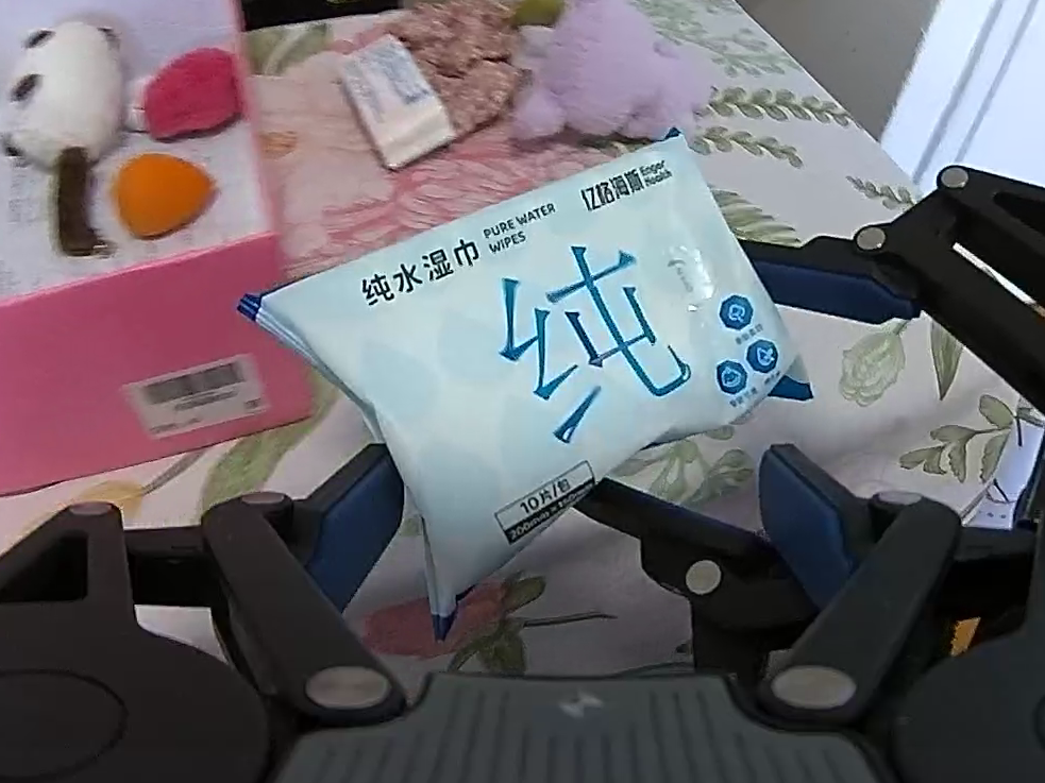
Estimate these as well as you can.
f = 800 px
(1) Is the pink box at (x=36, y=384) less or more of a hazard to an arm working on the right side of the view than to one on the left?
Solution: less
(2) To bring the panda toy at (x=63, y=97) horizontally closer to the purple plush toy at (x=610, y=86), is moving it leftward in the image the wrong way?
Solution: yes
